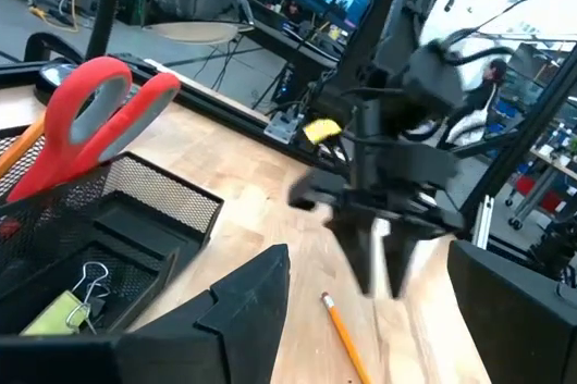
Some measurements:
Would the claim 'the pencil located at (328, 301) sits to the left of the scissors located at (86, 138) from the camera's view' be accurate? -> no
If this photo were flipped left-to-right, on which side would the scissors located at (86, 138) appear, left or right? -> right
For the slowest grab of the organizer located at (127, 219), should the gripper parked at the left or right edge of the picture be used? -> right
When painting this scene from back to front, would the pencil located at (328, 301) be painted after the scissors located at (86, 138)? -> no
If the photo is revealed on screen with a downward wipe, which of the scissors located at (86, 138) or the pencil located at (328, 301) shows up first? -> the scissors
Turning the picture 90 degrees anticlockwise into portrait, which half would hold the organizer located at (127, 219), the bottom or top? -> bottom
